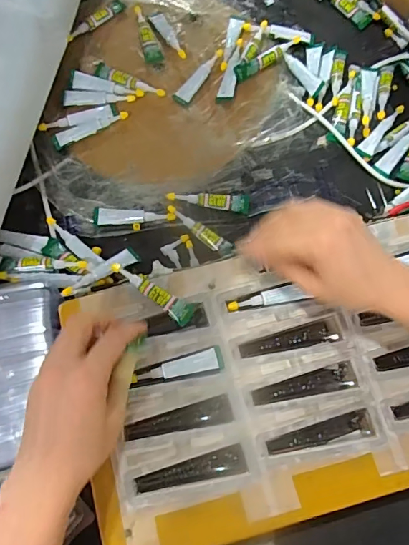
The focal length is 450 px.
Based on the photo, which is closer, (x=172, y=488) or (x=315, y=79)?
(x=172, y=488)

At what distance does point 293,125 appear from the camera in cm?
49.7

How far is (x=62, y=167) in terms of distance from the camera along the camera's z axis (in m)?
0.468

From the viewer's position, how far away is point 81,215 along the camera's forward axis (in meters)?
0.458

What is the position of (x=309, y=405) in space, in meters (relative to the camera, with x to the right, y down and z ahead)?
(0.089, 0.113, 0.378)

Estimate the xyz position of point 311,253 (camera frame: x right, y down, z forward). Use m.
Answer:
(0.081, -0.014, 0.341)

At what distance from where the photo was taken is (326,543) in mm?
374

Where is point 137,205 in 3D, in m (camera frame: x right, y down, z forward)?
(-0.070, -0.069, 0.466)

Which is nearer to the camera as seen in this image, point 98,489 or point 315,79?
point 98,489

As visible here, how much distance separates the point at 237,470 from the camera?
36.2 cm

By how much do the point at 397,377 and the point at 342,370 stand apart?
47mm

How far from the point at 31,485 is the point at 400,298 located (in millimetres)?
284

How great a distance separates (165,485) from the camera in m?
0.357

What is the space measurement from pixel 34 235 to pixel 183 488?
0.897 ft

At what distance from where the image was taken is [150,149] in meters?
0.481

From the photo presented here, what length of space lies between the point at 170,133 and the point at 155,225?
0.105m

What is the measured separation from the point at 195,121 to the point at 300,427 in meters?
0.327

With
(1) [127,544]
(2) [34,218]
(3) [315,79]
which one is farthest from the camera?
(3) [315,79]

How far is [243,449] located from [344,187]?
286 millimetres

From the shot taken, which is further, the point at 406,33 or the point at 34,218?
the point at 406,33

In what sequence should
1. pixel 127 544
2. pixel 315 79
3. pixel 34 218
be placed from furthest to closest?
pixel 315 79 > pixel 34 218 > pixel 127 544

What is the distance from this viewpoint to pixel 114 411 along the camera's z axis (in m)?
0.318

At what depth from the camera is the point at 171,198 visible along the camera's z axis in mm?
462
